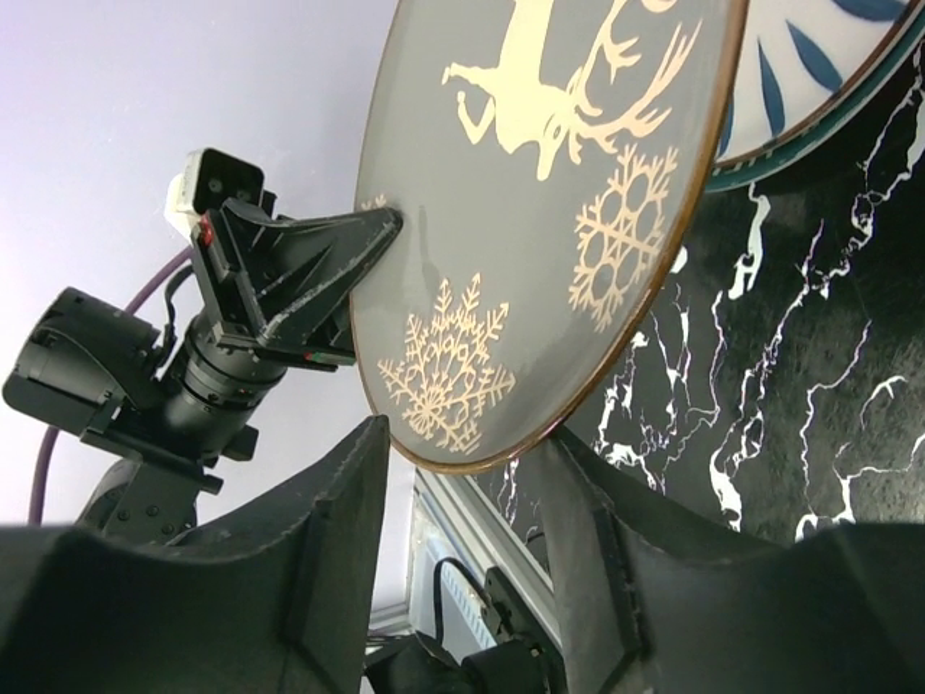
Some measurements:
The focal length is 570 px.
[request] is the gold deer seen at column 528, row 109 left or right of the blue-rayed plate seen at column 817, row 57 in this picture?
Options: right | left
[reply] left
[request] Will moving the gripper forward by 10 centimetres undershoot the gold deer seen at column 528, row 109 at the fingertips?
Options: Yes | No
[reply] No
